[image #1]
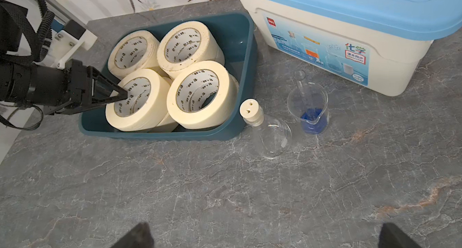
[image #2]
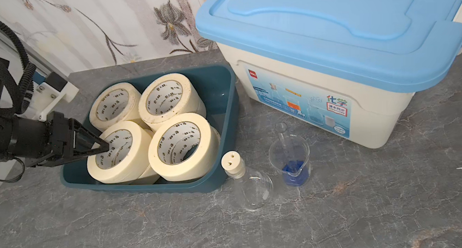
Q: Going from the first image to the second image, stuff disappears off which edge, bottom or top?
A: bottom
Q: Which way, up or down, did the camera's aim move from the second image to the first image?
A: down
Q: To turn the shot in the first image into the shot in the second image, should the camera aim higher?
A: yes
